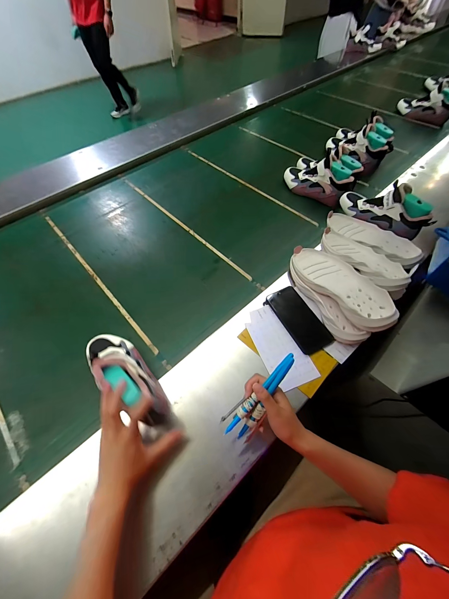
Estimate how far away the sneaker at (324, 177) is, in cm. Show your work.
Edge pixels: (284, 182), (342, 154)
Physical size across the view: about 21.5 cm
Apparent size = sqrt((342 - 284)^2 + (182 - 154)^2) = 64 px
Focal length: about 240 px
Depth = focal length * physical size / apparent size = 240 * 21.5 / 64 = 80.6 cm
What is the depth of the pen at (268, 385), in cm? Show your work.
Edge pixels: (294, 359), (225, 434)
Physical size across the view: about 16.5 cm
Apparent size = sqrt((294 - 225)^2 + (434 - 359)^2) = 102 px
Depth = focal length * physical size / apparent size = 240 * 16.5 / 102 = 38.8 cm
